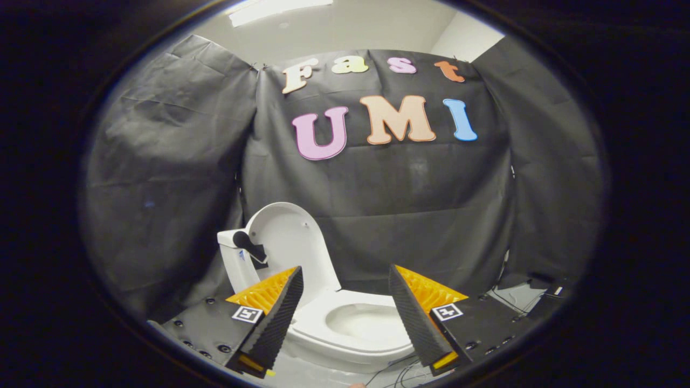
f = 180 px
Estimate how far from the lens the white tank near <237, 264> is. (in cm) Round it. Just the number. 36
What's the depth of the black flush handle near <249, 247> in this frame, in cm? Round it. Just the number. 37
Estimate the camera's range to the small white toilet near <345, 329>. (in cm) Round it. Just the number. 41
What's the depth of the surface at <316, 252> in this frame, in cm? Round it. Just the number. 62
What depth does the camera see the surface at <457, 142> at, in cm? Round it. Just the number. 72
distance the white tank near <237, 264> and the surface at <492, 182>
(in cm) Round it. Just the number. 115
